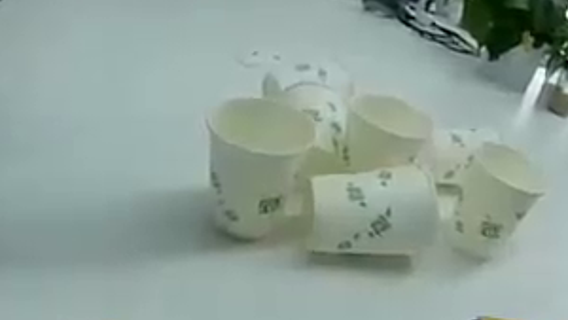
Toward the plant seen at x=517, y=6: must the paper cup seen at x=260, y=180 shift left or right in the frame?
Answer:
right
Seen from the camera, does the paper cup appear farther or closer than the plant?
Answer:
closer
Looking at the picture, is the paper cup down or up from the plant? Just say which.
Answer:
down
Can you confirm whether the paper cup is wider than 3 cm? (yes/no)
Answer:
yes
